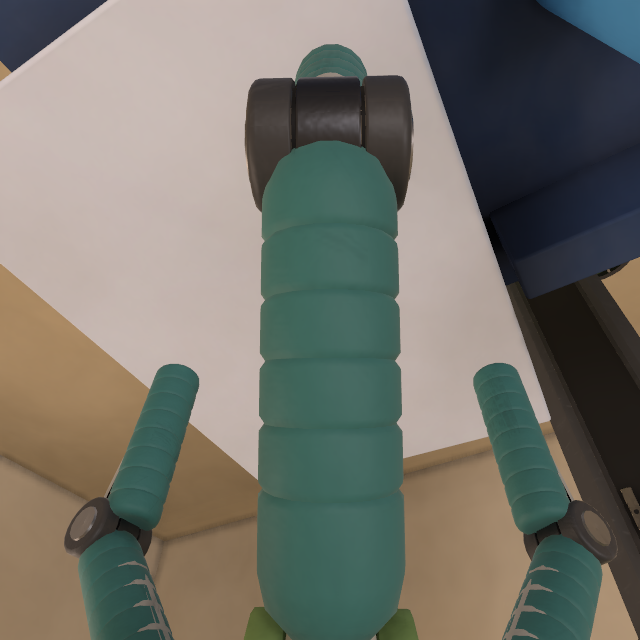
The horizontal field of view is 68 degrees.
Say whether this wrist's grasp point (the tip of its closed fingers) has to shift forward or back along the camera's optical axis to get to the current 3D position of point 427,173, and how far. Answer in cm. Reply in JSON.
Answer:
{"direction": "forward", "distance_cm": 4.7}

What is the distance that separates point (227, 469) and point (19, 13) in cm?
186.4

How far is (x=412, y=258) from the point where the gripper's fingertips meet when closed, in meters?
0.085

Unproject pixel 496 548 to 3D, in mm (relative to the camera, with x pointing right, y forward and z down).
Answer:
(574, 1553, 744)

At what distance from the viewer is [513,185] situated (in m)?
0.268

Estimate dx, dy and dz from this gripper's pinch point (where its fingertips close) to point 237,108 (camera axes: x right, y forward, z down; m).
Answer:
(-0.032, 0.032, -0.069)

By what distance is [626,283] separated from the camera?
49.17 inches

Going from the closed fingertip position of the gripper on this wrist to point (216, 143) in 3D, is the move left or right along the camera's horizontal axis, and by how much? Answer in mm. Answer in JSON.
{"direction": "left", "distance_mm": 42}

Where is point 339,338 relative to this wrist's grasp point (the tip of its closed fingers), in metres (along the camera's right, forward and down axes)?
(-0.002, -0.092, 0.006)

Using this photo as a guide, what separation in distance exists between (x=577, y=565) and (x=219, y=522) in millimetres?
2371

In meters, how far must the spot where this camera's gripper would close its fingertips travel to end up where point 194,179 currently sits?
0.088

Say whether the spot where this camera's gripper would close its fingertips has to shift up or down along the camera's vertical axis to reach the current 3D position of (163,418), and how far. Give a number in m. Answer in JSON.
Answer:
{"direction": "down", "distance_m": 0.032}

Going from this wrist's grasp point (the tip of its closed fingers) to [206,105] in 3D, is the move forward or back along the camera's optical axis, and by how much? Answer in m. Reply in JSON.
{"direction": "forward", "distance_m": 0.032}

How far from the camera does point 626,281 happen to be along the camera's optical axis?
1.244 metres

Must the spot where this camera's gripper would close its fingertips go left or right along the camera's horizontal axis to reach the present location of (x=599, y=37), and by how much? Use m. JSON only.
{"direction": "right", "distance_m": 0.088}

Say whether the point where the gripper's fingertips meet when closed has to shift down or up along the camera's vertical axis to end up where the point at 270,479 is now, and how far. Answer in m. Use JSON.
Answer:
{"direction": "down", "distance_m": 0.018}

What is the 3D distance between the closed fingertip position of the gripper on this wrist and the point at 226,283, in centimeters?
9.7

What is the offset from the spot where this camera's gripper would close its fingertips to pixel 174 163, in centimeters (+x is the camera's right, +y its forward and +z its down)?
(-5.8, 4.6, -5.4)

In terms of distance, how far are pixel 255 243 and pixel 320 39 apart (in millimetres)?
81

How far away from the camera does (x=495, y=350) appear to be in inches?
9.58
